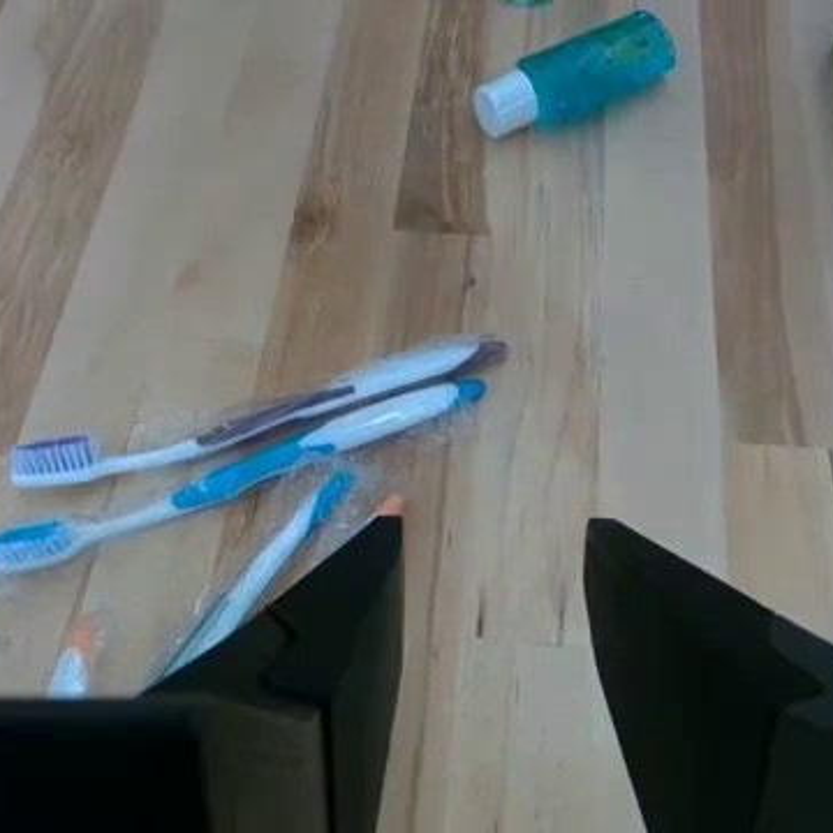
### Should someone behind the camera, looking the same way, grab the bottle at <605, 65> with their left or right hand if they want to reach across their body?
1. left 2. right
1

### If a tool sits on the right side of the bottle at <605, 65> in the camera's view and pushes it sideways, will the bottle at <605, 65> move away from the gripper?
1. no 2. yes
1

